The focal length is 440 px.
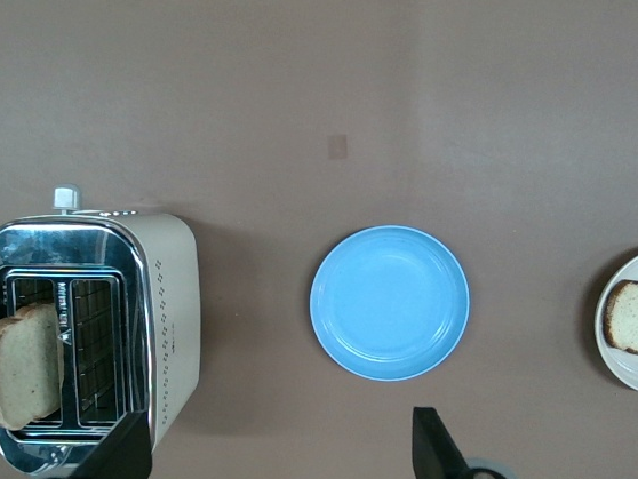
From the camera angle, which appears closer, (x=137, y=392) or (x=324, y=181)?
(x=137, y=392)

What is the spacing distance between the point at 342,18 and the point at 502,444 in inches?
23.14

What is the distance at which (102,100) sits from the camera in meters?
0.547

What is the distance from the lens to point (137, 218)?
0.450 metres

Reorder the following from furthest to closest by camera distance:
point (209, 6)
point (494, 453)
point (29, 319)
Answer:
point (494, 453)
point (209, 6)
point (29, 319)

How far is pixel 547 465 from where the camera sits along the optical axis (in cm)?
59.4

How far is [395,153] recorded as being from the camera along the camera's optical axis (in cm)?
55.5

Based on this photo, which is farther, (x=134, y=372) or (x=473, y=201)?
(x=473, y=201)

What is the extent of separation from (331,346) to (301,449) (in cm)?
15.8

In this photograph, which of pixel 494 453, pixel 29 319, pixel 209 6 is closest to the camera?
pixel 29 319

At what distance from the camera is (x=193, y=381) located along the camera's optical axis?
0.534 m

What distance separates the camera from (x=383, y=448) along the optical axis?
591 mm

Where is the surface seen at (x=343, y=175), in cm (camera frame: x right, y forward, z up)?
(3.0, 55.7, 8.0)

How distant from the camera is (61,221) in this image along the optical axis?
0.384m

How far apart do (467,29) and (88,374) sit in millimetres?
566

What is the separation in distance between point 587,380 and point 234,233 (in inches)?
19.75

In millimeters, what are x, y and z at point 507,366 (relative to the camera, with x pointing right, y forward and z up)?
(248, 581, -168)

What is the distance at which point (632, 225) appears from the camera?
564mm

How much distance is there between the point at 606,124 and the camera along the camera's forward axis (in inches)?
21.77

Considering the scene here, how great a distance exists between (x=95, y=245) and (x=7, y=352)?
0.370ft

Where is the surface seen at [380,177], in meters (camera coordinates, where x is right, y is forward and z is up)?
(0.076, 0.558, 0.077)

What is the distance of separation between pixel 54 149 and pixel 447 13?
20.22 inches
